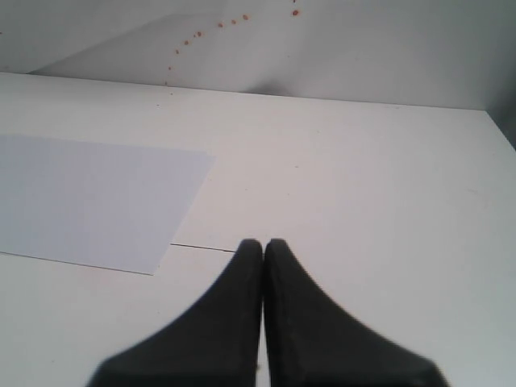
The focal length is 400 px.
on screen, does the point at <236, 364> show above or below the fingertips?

In the shot, the point at <236, 364> is below the fingertips.

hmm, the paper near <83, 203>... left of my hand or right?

The paper near <83, 203>? left.

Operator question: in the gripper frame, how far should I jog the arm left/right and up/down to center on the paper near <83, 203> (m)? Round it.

You'd move 0.18m left and 0.10m down.

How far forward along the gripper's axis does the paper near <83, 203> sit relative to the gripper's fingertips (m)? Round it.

It's 0.29m.

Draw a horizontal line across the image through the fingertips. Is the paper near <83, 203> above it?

Yes.

